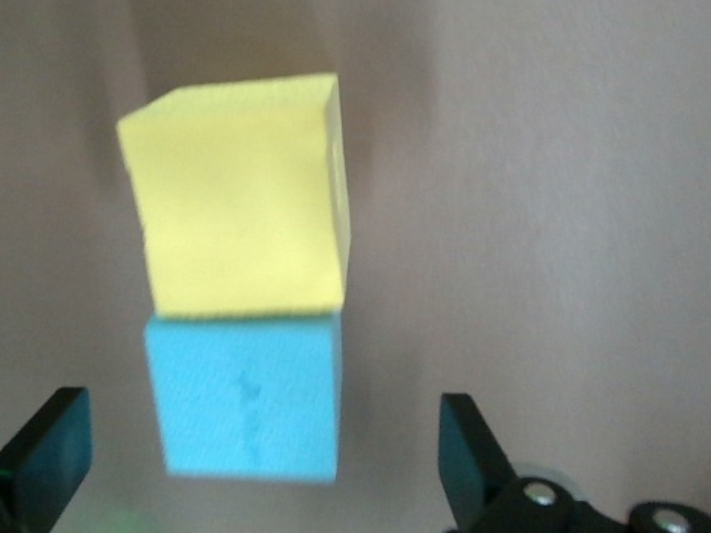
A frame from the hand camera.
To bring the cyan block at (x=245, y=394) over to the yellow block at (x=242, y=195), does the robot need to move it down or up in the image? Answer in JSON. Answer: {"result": "up"}
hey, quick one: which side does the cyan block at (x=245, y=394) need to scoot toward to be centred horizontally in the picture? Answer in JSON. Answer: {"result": "right"}
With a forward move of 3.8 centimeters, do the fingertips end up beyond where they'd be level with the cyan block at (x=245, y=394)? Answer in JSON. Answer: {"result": true}
